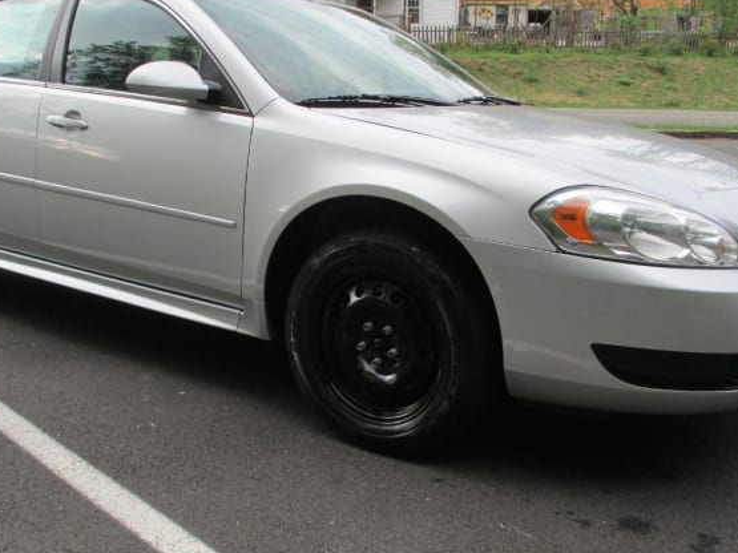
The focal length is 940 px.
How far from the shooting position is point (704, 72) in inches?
1288

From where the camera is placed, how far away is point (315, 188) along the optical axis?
3146mm

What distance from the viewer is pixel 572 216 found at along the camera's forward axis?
275cm

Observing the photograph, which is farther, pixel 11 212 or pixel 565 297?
pixel 11 212

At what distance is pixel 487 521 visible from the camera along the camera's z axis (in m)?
2.74

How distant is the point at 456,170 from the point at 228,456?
1.19 metres

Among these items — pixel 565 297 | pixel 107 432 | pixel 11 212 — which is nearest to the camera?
pixel 565 297

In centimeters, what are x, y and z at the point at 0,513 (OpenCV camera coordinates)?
(-104, 67, 263)

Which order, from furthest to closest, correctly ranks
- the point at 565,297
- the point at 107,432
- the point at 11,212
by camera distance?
the point at 11,212 → the point at 107,432 → the point at 565,297

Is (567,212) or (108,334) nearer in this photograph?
(567,212)

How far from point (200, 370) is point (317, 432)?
819 millimetres

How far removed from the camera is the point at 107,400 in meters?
3.53

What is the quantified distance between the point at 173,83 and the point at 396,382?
1.34 metres

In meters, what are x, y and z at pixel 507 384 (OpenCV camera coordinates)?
(0.42, 0.33, 2.91)

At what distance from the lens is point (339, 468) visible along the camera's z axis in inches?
120

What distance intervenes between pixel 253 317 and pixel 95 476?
2.70 feet

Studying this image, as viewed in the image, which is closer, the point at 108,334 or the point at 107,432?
the point at 107,432

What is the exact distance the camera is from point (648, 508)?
2.88m

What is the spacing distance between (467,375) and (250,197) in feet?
3.32

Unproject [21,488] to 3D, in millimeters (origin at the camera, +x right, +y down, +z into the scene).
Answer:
(-1039, 635, 2787)

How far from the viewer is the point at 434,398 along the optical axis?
3.00 meters

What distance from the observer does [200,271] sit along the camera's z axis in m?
3.50

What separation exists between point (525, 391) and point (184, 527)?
109cm
